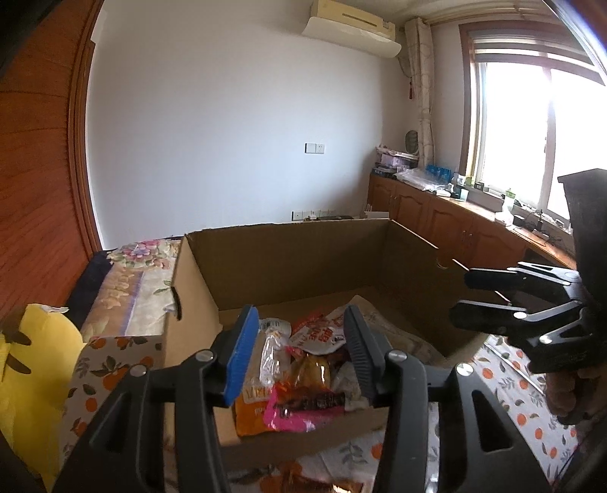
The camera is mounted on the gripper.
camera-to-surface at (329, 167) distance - 1.9 meters
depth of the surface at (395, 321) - 0.3 meters
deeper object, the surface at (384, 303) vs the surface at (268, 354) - the surface at (384, 303)
